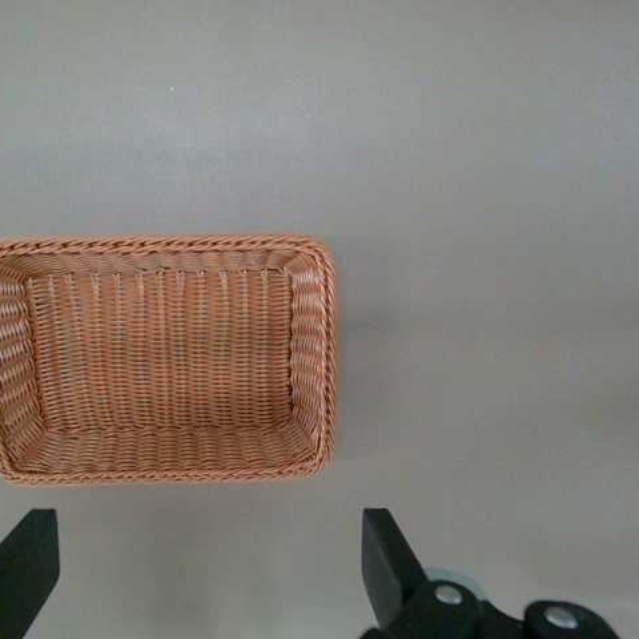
1. Determine if the brown basket at (x=148, y=249) is positioned left of the end effector.
yes
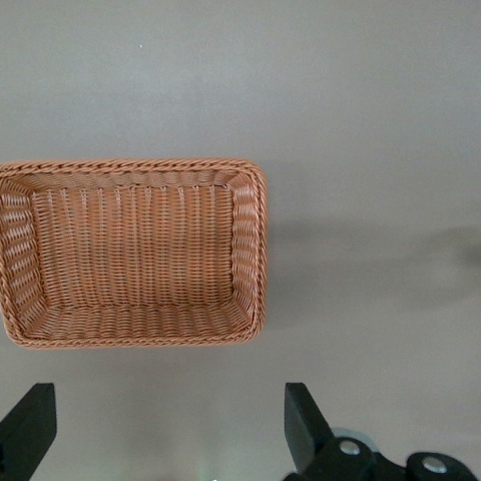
2. Determine if the rectangular brown wicker basket at (x=127, y=252) is positioned left of the end effector.
yes
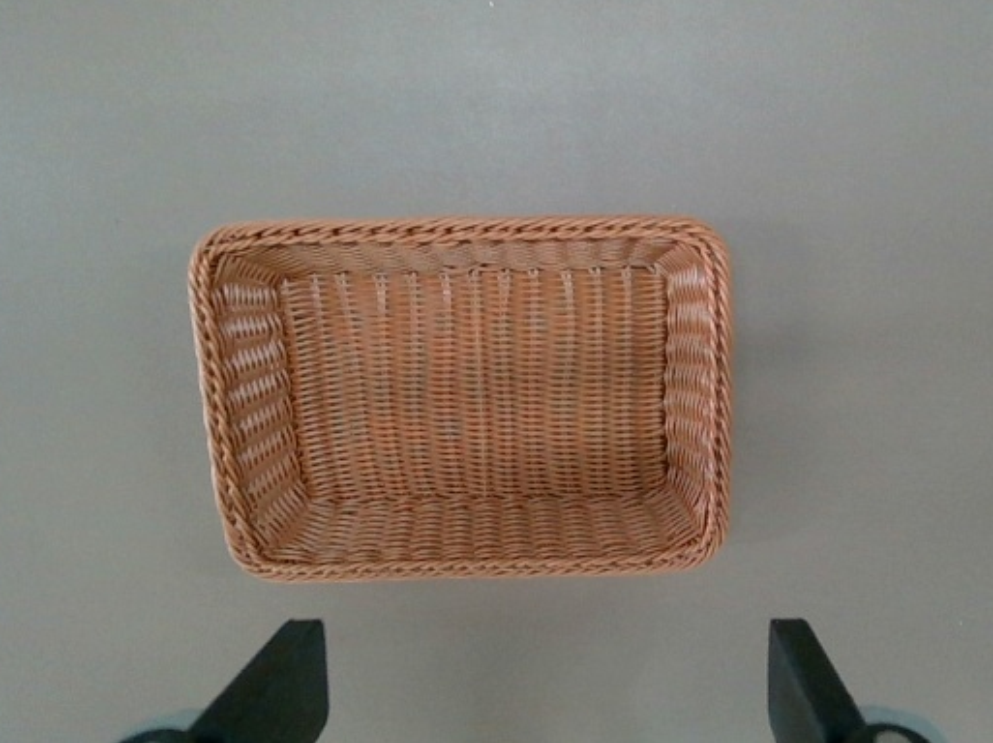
3. Determine if the brown wicker basket at (x=455, y=227) is positioned left of the end effector.
yes
